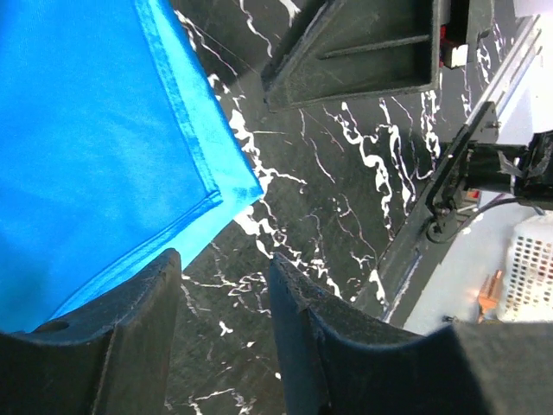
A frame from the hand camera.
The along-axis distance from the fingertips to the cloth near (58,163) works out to 6 centimetres.
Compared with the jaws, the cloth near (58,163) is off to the left.
